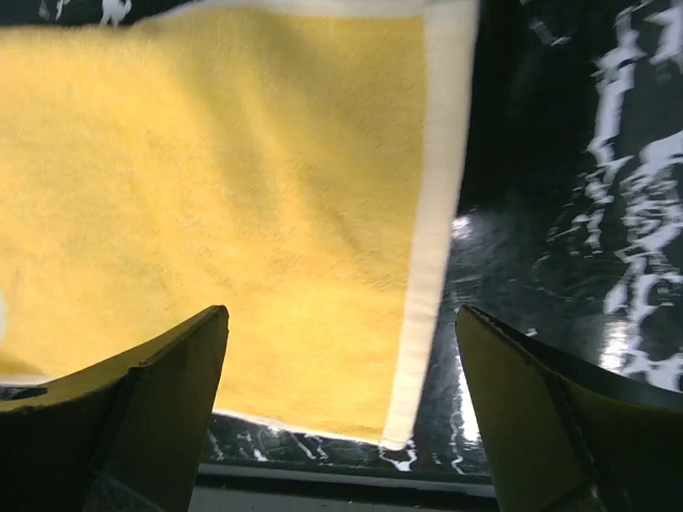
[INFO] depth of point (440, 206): 17.6 cm
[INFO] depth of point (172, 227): 20.8 cm
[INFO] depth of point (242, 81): 16.3 cm
